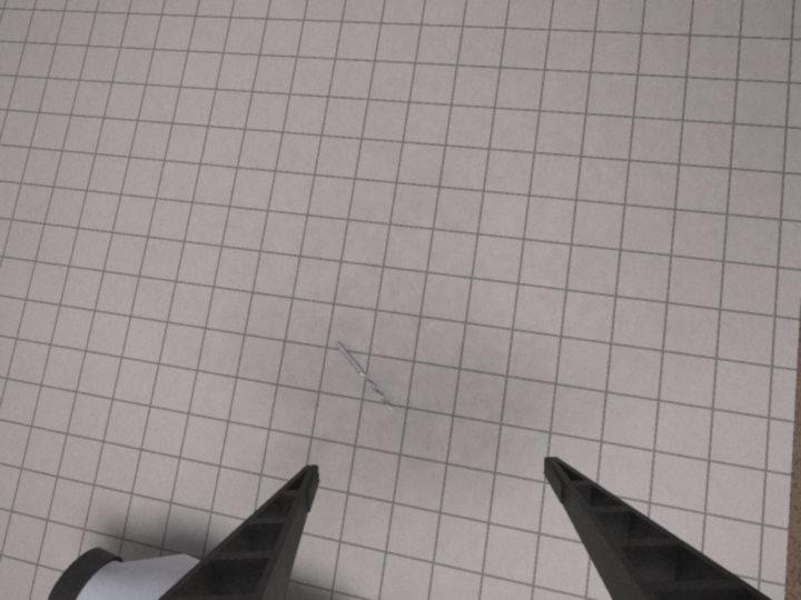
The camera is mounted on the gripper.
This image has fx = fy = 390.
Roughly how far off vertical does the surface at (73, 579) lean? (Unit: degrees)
51 deg
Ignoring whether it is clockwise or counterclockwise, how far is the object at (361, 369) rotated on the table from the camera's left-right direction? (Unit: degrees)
49 deg
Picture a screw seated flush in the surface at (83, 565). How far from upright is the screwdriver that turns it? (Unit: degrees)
64 deg
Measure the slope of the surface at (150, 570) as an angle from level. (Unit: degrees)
78 deg
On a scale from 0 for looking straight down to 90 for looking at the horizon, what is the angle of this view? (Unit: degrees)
10 deg
